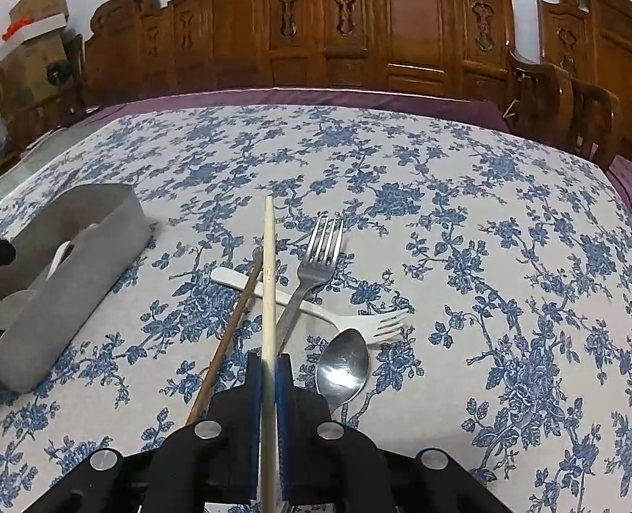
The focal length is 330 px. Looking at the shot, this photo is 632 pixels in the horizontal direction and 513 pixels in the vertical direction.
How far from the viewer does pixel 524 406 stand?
16.0cm

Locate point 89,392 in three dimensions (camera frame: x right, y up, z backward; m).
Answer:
(-0.150, -0.091, -0.173)

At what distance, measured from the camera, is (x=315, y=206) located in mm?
318

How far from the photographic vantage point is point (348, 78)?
107.5cm

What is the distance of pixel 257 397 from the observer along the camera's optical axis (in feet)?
0.293

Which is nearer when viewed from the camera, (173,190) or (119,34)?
(173,190)

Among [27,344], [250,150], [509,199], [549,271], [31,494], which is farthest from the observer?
[250,150]

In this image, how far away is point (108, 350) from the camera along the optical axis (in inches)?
7.86

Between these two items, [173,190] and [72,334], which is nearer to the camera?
[72,334]

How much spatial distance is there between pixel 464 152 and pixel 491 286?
9.74 inches

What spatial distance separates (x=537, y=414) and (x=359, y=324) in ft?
0.439

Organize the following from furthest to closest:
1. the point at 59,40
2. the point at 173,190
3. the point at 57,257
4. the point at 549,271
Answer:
1. the point at 59,40
2. the point at 173,190
3. the point at 57,257
4. the point at 549,271

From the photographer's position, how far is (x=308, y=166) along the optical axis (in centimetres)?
38.0

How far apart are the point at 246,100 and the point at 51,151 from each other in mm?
648

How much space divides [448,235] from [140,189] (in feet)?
1.166

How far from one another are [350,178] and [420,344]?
209mm

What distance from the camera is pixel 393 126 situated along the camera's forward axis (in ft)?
1.563

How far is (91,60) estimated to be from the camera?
4.459 ft

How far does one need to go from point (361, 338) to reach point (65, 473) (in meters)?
0.204

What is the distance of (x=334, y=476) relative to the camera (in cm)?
6.6

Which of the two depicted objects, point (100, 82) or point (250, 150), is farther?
point (100, 82)

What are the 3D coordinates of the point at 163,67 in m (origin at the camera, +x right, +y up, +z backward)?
(-0.674, 0.915, -1.274)

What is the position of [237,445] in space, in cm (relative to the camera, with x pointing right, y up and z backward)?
(-1.8, -4.7, -7.1)
